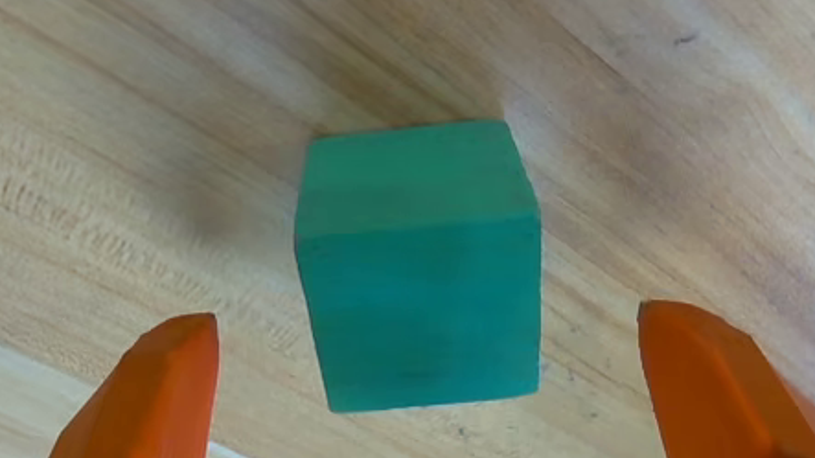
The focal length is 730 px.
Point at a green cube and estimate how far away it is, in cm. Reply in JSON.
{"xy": [418, 262], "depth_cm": 11.9}
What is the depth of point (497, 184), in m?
0.12
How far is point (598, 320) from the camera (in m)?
0.18
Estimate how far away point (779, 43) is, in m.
0.14
